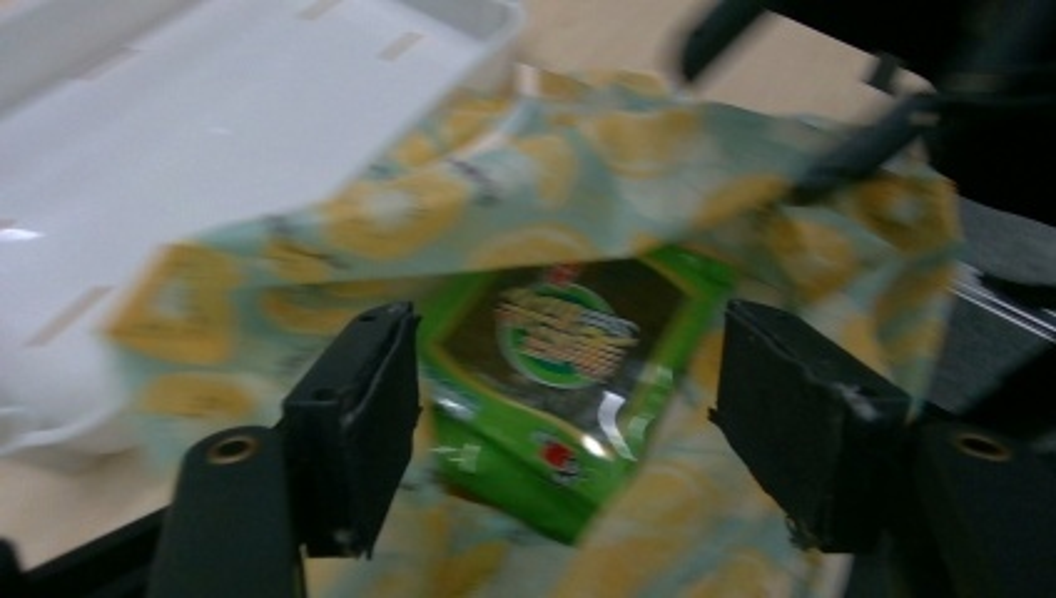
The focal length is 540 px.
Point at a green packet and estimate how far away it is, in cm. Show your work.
Pixel: (559, 342)
Endpoints: (433, 294), (659, 415)
Apparent span = sqrt((659 - 433)^2 + (415 - 294)^2) = 256 px
Real span ≈ 10.9 cm
Depth = focal length * real span / apparent span = 540 * 10.9 / 256 = 23.0 cm
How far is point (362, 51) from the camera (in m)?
0.34
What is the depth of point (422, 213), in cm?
17.3
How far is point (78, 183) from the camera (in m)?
0.26
